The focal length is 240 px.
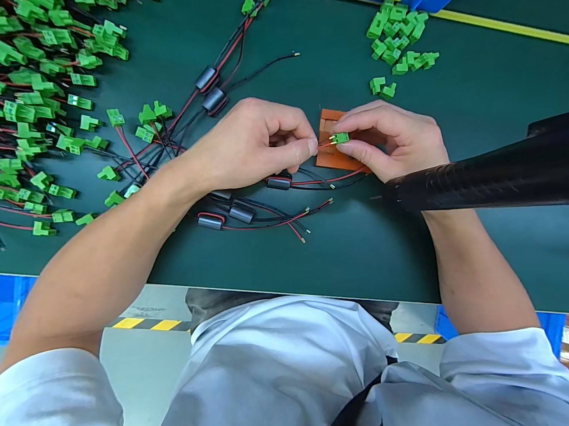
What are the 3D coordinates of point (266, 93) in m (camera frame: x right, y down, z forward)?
(-0.023, -0.153, 0.310)

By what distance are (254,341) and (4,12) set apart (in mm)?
462

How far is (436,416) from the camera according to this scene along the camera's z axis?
208 mm

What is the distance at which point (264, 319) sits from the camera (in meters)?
0.392

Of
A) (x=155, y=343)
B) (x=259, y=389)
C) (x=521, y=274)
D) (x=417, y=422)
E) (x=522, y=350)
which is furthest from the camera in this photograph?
(x=155, y=343)

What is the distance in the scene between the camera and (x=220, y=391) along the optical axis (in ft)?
0.796

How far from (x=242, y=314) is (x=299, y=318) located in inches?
3.87

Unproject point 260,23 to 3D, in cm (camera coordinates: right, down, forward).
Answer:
(-2.9, -23.1, 29.6)

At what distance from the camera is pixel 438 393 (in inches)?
9.03

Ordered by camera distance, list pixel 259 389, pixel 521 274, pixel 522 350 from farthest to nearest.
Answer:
1. pixel 521 274
2. pixel 522 350
3. pixel 259 389

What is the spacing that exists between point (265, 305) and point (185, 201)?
257 millimetres

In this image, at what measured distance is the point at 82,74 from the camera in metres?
0.273

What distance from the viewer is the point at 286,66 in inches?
12.14

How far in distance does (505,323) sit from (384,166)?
235mm

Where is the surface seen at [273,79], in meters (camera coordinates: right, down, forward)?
(-0.014, -0.171, 0.309)

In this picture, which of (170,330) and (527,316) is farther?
(170,330)

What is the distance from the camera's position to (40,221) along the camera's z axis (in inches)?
10.90

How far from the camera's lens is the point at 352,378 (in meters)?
0.317

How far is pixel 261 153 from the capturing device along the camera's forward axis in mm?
220

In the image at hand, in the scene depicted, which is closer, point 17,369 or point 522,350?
point 17,369

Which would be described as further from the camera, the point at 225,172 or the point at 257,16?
the point at 257,16

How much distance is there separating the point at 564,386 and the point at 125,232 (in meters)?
0.446

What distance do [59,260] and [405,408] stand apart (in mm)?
339
